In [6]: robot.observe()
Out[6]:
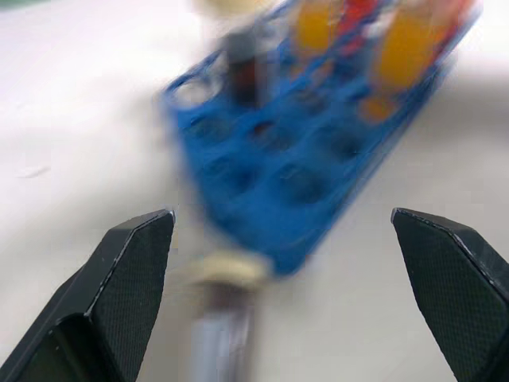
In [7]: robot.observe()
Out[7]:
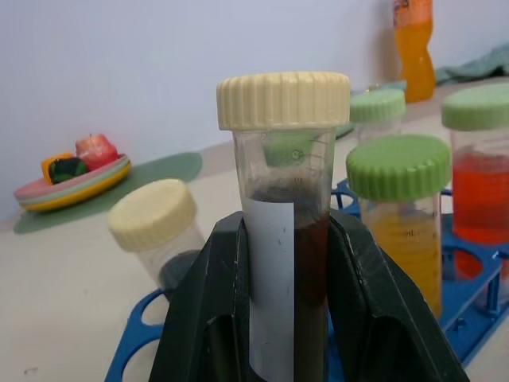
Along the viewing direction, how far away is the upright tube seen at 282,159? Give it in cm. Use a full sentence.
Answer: Looking through the camera, the upright tube seen at 282,159 is about 7.5 centimetres away.
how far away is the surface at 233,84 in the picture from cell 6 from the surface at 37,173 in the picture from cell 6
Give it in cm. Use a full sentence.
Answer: The surface at 37,173 in the picture from cell 6 and the surface at 233,84 in the picture from cell 6 sit about 16.2 centimetres from each other.
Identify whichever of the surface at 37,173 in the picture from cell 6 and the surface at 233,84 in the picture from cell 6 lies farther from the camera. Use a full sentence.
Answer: For the surface at 37,173 in the picture from cell 6 versus the surface at 233,84 in the picture from cell 6, the deeper object is the surface at 37,173 in the picture from cell 6.
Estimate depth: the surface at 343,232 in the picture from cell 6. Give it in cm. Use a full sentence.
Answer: In camera coordinates, the surface at 343,232 in the picture from cell 6 has a depth of 19.5 centimetres.
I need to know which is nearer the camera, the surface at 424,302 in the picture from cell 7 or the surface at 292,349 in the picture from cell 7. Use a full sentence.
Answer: Between the surface at 424,302 in the picture from cell 7 and the surface at 292,349 in the picture from cell 7, the one that comes first in depth is the surface at 424,302 in the picture from cell 7.
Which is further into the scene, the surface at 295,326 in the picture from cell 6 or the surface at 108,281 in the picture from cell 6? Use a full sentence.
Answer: In terms of distance to the camera, between the surface at 295,326 in the picture from cell 6 and the surface at 108,281 in the picture from cell 6 the larger belongs to the surface at 295,326 in the picture from cell 6.
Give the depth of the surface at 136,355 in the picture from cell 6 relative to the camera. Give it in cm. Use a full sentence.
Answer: The z-distance from the camera to the surface at 136,355 in the picture from cell 6 is 7.2 centimetres.
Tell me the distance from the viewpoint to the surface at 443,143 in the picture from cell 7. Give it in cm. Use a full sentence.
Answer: The distance between the lens and the surface at 443,143 in the picture from cell 7 is 11.1 centimetres.
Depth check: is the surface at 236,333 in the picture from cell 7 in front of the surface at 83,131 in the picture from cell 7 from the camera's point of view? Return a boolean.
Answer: true
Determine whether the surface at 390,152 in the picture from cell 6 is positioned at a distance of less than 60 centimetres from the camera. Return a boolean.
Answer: true
